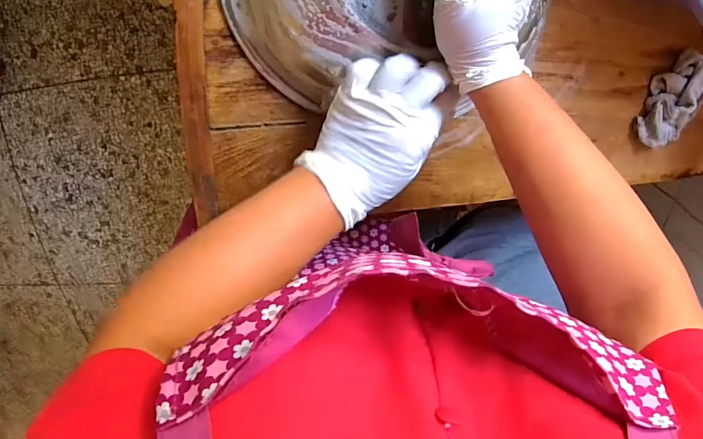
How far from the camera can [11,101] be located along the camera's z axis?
890mm

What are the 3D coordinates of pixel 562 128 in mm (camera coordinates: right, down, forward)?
(139, -59, 254)

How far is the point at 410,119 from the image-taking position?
29.2 cm

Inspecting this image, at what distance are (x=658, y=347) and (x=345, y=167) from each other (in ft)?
0.800

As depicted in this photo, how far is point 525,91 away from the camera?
0.264m

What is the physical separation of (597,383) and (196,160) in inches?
14.52

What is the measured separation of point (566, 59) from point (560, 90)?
0.127ft

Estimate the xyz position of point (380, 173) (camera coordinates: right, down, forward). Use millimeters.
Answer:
(22, -34, 316)

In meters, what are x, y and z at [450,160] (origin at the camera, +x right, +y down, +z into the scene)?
(0.108, -0.064, 0.454)

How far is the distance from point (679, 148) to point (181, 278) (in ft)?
2.369

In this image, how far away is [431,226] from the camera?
2.613 ft

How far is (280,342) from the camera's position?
155mm

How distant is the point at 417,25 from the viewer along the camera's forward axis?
303 millimetres

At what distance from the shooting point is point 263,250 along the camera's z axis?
0.946 feet

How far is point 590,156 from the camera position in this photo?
0.246 m

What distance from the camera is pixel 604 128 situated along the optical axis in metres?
0.486
